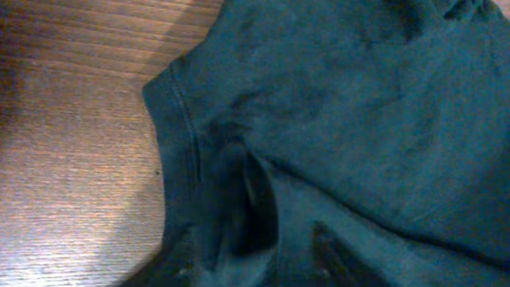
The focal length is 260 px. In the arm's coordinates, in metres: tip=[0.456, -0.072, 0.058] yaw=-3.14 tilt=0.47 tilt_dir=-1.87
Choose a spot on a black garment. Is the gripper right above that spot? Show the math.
Black garment: pixel (330, 112)
Going straight down, the gripper lands at: (238, 199)
Offset right in the image ≈ 0.058 m
Offset up in the image ≈ 0.054 m
Image right, in the arm's axes = (cos(yaw), sin(yaw)) = (cos(-3.14), sin(-3.14)) = (-1.000, -0.002)
Image up, in the arm's axes = (-sin(yaw), cos(yaw)) = (0.002, -1.000)
Move = offset right × image right + offset up × image up = 0.058 × (-1.000, -0.002) + 0.054 × (0.002, -1.000) = (-0.058, -0.054) m
Goal = tip + move = (0.456, -0.072) + (-0.058, -0.054) = (0.398, -0.126) m
Distance to move = √((-0.058)² + (-0.054)²) = 0.079 m
Lined up (within 0.02 m)? 0.079 ≥ 0.02, so no
